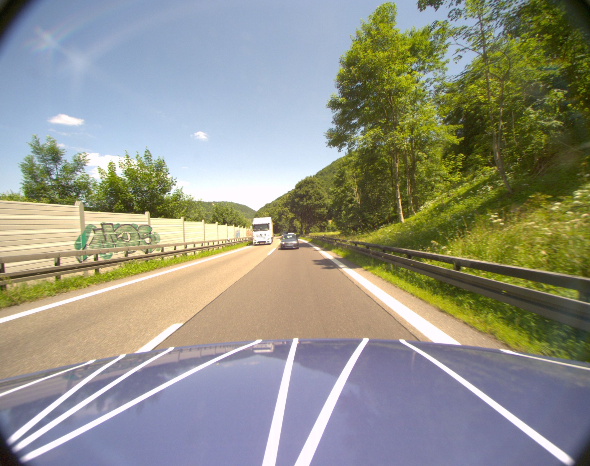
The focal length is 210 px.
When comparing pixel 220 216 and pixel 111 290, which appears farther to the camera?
pixel 220 216

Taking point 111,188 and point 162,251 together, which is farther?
point 111,188

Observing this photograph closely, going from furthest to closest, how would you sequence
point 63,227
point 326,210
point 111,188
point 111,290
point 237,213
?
point 326,210 → point 237,213 → point 111,188 → point 63,227 → point 111,290

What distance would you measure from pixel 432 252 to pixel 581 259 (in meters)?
4.36

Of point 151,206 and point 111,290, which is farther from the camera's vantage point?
point 151,206

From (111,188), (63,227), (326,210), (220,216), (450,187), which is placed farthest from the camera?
(326,210)

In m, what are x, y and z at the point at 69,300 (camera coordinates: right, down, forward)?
(-6.46, 1.84, 5.90)

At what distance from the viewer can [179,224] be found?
16030 millimetres

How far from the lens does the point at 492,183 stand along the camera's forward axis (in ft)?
42.4

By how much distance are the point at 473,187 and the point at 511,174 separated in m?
5.41

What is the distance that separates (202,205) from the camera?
1063 inches

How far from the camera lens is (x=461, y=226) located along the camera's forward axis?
8448 mm

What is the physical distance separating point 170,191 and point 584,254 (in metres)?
18.9

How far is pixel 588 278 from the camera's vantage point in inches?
124

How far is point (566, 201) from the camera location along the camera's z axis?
5.71m

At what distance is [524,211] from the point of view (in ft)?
19.7

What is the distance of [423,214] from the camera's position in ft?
62.0

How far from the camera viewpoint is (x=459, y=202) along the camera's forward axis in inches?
505

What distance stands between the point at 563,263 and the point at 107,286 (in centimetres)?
1217

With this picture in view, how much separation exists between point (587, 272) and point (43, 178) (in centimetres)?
1878

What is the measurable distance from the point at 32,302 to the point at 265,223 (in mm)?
24211

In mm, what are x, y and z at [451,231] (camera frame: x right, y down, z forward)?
(6262, -162, 8354)

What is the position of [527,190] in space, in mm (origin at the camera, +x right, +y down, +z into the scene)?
(7890, -1542, 7082)
